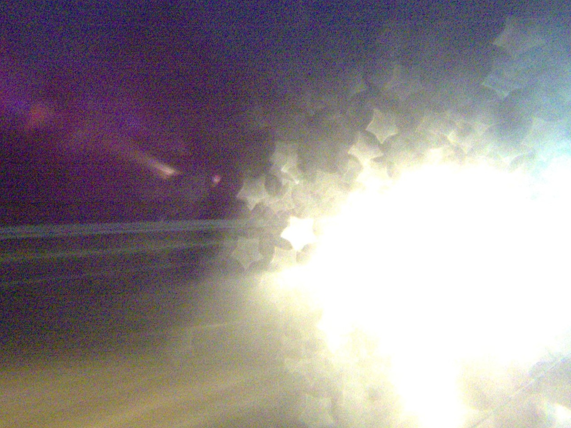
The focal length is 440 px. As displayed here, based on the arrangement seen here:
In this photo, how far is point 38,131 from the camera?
56.9 feet

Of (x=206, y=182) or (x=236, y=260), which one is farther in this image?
(x=206, y=182)

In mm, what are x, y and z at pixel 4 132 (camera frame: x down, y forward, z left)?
(-3127, 16726, 11192)

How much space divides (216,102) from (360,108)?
1177 cm

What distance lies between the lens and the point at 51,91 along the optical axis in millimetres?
16368

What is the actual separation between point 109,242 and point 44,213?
673cm

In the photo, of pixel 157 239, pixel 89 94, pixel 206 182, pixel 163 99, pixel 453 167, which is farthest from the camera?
pixel 453 167

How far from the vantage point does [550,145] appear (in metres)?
54.1

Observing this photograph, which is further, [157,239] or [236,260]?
[157,239]

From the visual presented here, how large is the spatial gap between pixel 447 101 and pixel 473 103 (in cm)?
263

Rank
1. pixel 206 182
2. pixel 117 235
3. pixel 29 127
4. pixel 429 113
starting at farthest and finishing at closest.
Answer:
1. pixel 429 113
2. pixel 206 182
3. pixel 29 127
4. pixel 117 235

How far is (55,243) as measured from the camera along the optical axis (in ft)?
38.1

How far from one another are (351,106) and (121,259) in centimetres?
2081

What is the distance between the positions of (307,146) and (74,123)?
15.6 m

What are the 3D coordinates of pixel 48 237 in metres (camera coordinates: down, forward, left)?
(0.68, 12.41, 6.91)

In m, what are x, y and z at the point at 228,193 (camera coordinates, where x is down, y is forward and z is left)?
(-1.06, 24.05, 3.14)

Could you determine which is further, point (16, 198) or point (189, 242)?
point (16, 198)

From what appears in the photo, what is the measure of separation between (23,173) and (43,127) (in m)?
4.04

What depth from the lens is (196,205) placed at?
19228 millimetres

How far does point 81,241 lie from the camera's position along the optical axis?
12848mm

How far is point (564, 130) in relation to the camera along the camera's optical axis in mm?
63057

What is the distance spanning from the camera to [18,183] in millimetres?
15657

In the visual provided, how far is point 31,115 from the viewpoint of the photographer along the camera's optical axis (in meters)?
16.2
